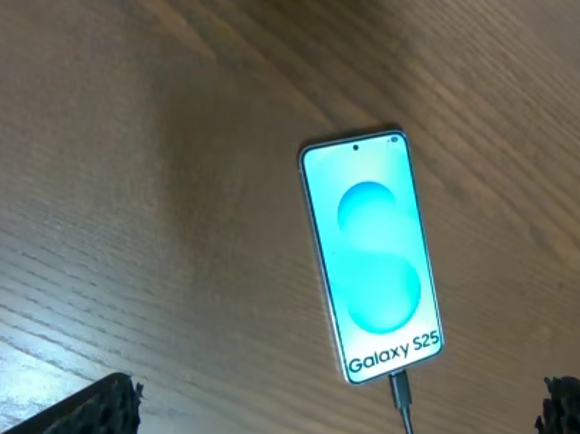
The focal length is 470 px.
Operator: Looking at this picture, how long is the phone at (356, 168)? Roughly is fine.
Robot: 15 centimetres
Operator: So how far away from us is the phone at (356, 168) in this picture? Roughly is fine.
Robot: 27 centimetres
